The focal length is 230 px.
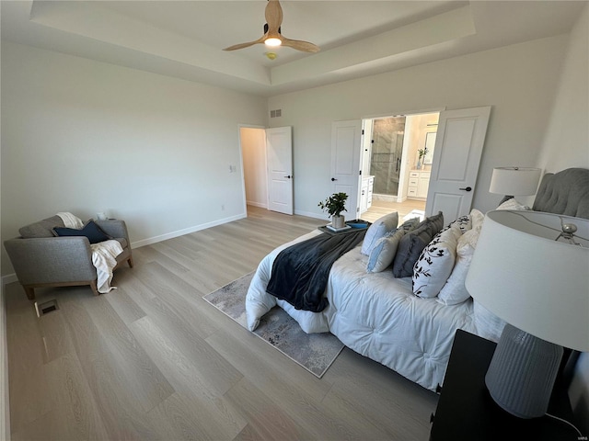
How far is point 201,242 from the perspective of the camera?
13.4 feet

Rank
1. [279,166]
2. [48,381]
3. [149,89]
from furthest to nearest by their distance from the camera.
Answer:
[279,166] > [149,89] > [48,381]

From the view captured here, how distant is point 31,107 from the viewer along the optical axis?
108 inches

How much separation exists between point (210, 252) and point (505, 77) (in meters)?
4.71

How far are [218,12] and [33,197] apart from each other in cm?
314

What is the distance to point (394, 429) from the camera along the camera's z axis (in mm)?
1319

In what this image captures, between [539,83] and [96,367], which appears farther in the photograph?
[539,83]

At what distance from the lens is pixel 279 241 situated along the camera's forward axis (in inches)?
160

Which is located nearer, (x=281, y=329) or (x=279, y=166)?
(x=281, y=329)

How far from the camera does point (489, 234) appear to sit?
25.6 inches

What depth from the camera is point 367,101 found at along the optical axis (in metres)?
4.15

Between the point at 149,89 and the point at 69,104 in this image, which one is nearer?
the point at 69,104

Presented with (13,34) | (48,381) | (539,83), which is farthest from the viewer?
(539,83)

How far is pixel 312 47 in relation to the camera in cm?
249

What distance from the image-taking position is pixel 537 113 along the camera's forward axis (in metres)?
2.90

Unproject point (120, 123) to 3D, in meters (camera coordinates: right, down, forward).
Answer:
(-2.55, -1.42, 3.42)

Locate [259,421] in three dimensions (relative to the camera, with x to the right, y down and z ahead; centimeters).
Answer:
(-20, 118, 137)

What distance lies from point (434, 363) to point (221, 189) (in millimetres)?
4536

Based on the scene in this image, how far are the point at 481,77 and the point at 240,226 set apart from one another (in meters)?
4.53

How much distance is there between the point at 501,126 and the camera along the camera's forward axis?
10.4 ft

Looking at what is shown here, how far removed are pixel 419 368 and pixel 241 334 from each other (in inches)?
53.1

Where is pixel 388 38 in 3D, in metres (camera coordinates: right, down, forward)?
(1.25, -2.41, 3.09)

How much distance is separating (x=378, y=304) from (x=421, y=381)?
1.70ft
